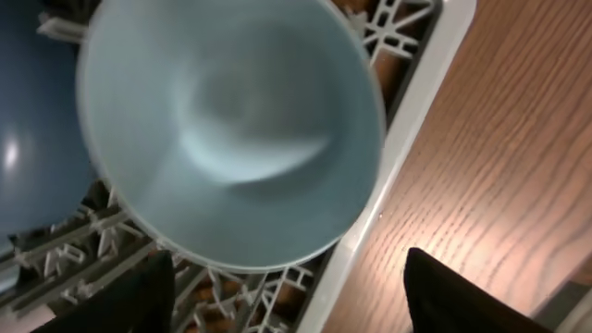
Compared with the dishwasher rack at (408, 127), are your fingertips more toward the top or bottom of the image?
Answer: The fingertips are nearer the bottom of the image than the dishwasher rack at (408, 127).
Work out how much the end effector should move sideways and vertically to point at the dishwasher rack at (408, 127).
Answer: Aiming the tool tip at the dishwasher rack at (408, 127) without moving forward requires 76 millimetres right and 11 millimetres up.
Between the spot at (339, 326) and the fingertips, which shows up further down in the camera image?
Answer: In the camera image, the spot at (339, 326) appears further down.
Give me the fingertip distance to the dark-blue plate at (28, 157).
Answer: From the fingertips, the distance to the dark-blue plate at (28, 157) comes to 183 millimetres.
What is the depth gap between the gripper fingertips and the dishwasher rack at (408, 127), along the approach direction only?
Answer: The forward distance from the fingertips along the gripper's pointing direction to the dishwasher rack at (408, 127) is 122 millimetres.
